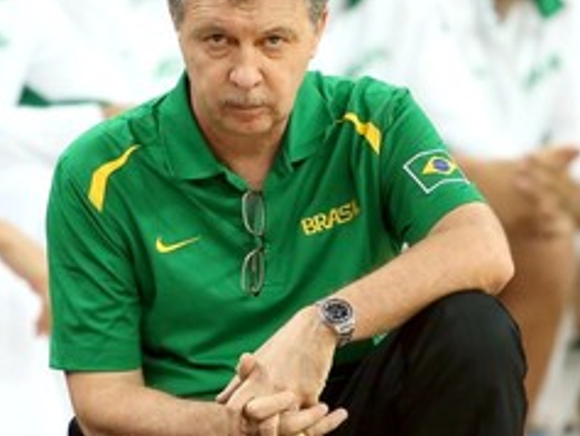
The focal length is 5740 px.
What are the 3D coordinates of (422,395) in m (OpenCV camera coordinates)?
(0.19, 0.26, 8.44)

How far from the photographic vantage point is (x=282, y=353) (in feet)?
26.8

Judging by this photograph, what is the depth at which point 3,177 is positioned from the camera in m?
13.1

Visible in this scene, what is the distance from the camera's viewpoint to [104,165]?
871 cm

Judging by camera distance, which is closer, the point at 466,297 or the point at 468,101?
the point at 466,297

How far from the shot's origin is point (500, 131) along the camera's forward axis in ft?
46.8

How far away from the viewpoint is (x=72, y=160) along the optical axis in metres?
8.72

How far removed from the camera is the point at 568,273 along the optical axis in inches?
529

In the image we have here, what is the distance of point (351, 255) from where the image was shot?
8.85 meters

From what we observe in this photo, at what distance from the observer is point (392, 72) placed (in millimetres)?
14121

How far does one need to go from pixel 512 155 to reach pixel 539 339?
60 centimetres

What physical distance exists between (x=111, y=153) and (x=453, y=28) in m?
5.65

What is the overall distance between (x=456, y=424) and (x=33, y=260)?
424 centimetres

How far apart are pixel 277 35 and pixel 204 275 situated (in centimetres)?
42

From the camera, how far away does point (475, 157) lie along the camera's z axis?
1357cm

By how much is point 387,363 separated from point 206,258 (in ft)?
1.08

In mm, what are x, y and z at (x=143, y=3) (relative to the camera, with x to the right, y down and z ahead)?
(-359, -523, 14021)

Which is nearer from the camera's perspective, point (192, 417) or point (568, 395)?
point (192, 417)

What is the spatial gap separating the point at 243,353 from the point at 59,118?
4.63 metres

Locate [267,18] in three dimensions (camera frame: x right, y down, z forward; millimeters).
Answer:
(-32, -293, 8430)

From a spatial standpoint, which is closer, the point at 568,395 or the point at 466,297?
the point at 466,297
